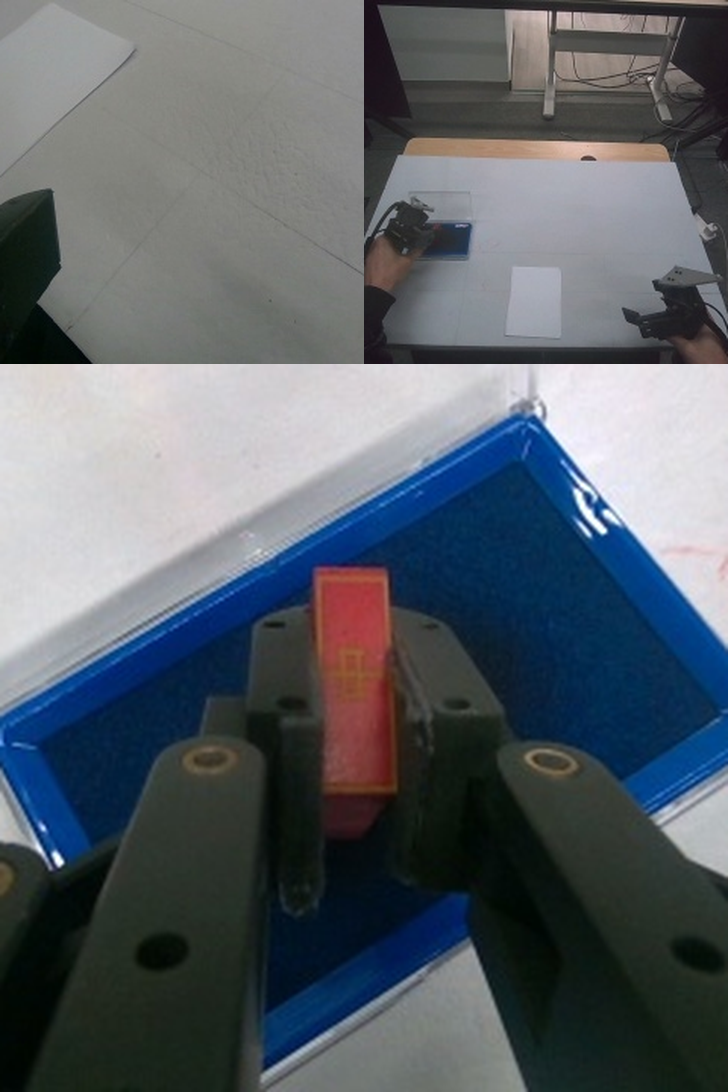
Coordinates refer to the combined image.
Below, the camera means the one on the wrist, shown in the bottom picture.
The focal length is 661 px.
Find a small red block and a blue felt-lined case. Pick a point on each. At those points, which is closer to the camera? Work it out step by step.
Small red block: pixel (356, 690), depth ≈ 10.2 cm
Blue felt-lined case: pixel (583, 623), depth ≈ 13.0 cm
Depths: 10.2 < 13.0
Answer: small red block
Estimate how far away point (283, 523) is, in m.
0.154
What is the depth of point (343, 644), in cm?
10.4
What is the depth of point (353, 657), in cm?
10.4
